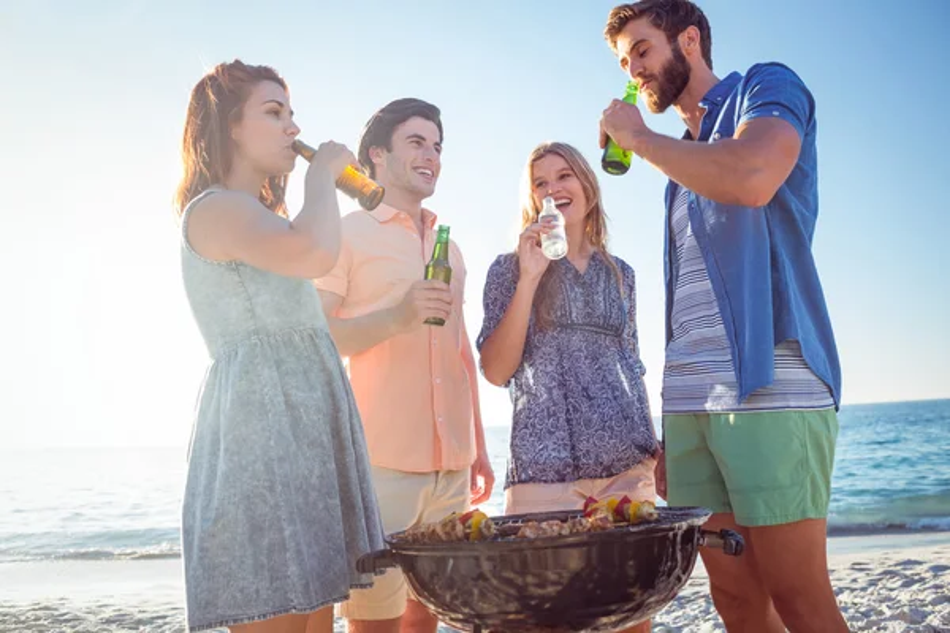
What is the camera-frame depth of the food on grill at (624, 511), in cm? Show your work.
Opposite edges: (582, 507), (657, 512)
Real size parallel to the image plane ≈ 16.6 cm
Apparent size = √((657 − 582)² + (512 − 507)²) = 75 px
Focal length ≈ 880 px
Distance from the camera = focal length × real size / apparent size = 880 × 16.6 / 75 = 194.8 cm
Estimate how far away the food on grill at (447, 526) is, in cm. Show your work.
Opposite edges: (400, 538), (490, 518)
Real size parallel to the image plane ≈ 20.3 cm
Apparent size = √((490 − 400)² + (538 − 518)²) = 92 px
Distance from the camera = focal length × real size / apparent size = 880 × 20.3 / 92 = 194.2 cm
